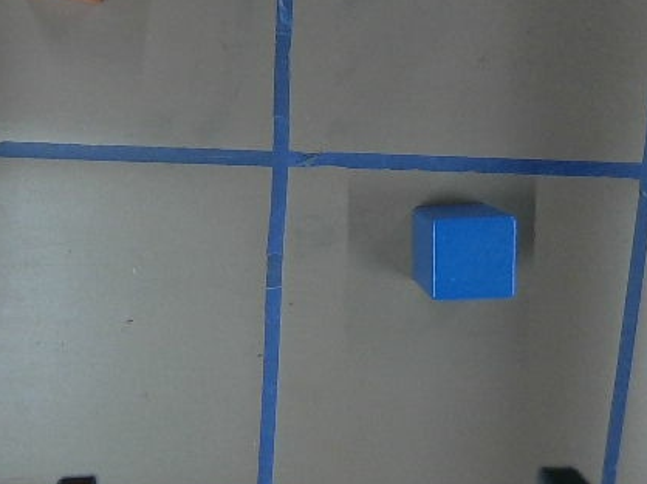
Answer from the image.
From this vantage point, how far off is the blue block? I'd say 41 centimeters.
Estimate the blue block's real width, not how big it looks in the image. Somewhere near 7 centimeters.
